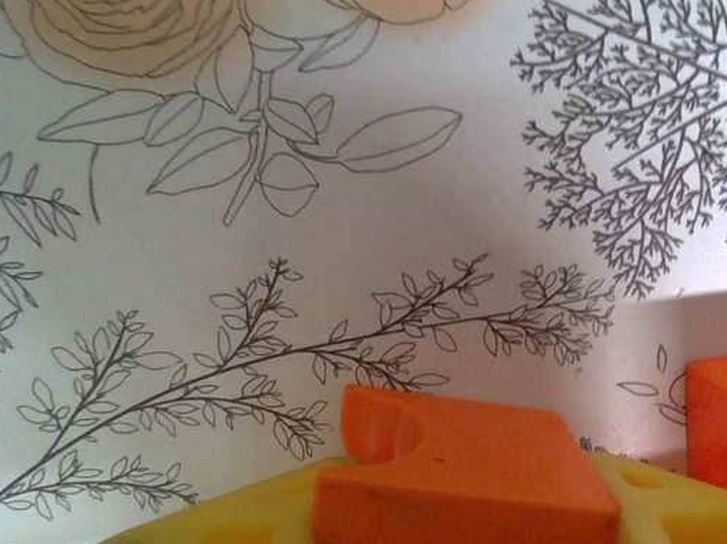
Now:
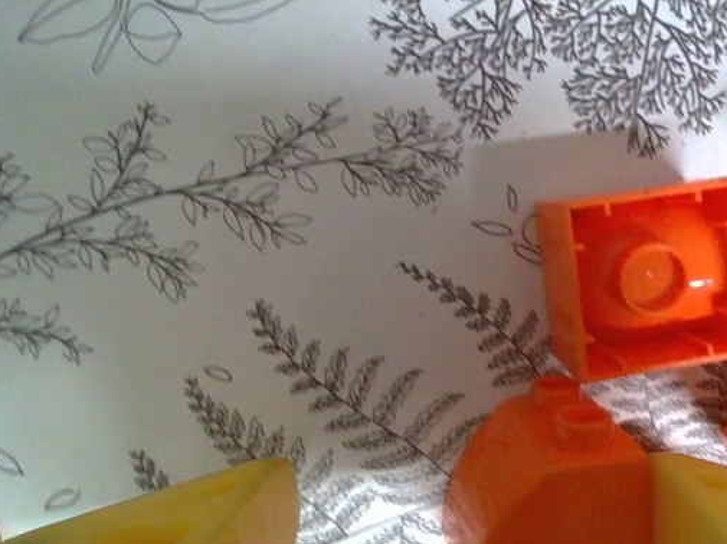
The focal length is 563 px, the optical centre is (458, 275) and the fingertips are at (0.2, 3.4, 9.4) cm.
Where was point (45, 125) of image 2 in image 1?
[172, 281]
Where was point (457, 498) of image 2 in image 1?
out of view
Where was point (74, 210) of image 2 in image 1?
[199, 368]
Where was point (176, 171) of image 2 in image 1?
[307, 329]
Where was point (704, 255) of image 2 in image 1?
out of view
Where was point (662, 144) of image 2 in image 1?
out of view
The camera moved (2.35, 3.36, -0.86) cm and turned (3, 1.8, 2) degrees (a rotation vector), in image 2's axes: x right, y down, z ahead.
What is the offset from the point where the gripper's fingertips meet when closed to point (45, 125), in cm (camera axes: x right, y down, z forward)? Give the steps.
Match in image 1: (172, 281)
Lens distortion: small
With the camera's turn undone = (172, 281) rotated by (-3, -1.8, -2) degrees = (150, 321)
Disparity in y = 321 - 125 = 196 px
Pixels from centre = 321 - 275 = 46 px
Depth = (focal length * move down - pixels from centre * move ahead) / disparity = (563 * 3.36 - 46 * (-0.86)) / 196 = (1891.68 - (-39.56)) / 196 = 1931.24 / 196 = 9.9 cm
Right of the camera = (x - centre x) * depth / focal length = (45 - 458) * 9.9 / 563 = -7.3 cm
Down from the camera = (y - centre y) * depth / focal length = (125 - 275) * 9.9 / 563 = -2.6 cm
From the fingertips = (right, down, depth) - fingertips = (-7.3, -2.6, 9.9) - (0.2, 3.4, 9.4) = (-7.5, -6.0, 0.5) cm
Would closing now pinch that exact spot? no
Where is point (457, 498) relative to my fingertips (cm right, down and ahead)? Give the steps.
Match in image 1: out of view, so can't triangulate
Estimated depth: about 10.6 cm
Right of the camera = (x - centre x) * depth / focal length = (457 - 458) * 10.6 / 563 = 0.0 cm
Down from the camera = (y - centre y) * depth / focal length = (498 - 275) * 10.6 / 563 = 4.2 cm
From the fingertips = (right, down, depth) - fingertips = (0.0, 4.2, 10.6) - (0.2, 3.4, 9.4) = (-0.2, 0.8, 1.2) cm
Would closing now pinch that exact spot? maybe
